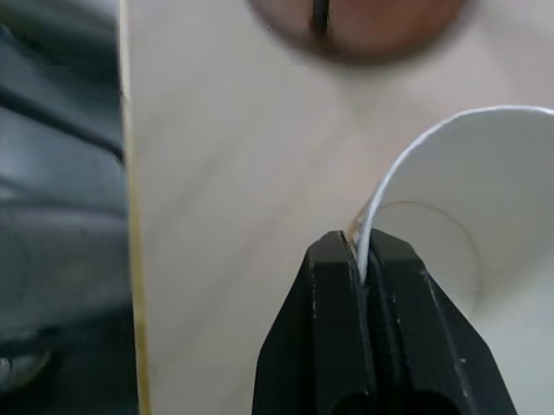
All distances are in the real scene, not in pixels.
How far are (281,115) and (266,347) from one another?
0.130 m

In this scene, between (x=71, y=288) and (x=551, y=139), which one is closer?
(x=551, y=139)

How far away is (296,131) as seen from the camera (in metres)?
0.184

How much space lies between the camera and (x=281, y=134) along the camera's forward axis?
184 mm

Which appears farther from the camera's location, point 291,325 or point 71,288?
point 71,288

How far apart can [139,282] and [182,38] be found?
100mm

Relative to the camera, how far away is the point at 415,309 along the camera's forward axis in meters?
0.065

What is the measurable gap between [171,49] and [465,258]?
0.139m

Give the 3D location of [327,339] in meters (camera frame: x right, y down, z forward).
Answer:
(0.007, 0.018, 0.062)

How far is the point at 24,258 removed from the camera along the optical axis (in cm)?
31.9

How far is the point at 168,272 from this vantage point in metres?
0.177

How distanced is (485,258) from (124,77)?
153mm

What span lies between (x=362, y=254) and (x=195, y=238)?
11.0 centimetres

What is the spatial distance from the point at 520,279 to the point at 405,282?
81mm

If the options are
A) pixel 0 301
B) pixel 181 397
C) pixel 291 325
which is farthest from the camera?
pixel 0 301

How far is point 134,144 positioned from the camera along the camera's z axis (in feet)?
0.607

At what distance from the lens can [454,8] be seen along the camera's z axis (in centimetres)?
18.2

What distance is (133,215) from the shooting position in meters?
0.181

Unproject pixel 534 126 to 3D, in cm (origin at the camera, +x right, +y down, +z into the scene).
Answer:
(4.9, -1.5, 8.5)

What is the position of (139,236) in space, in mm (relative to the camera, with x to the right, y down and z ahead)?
(-52, 11, 180)

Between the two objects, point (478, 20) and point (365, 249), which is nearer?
point (365, 249)

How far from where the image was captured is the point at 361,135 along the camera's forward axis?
0.183 metres

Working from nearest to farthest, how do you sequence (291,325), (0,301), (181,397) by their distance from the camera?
(291,325), (181,397), (0,301)
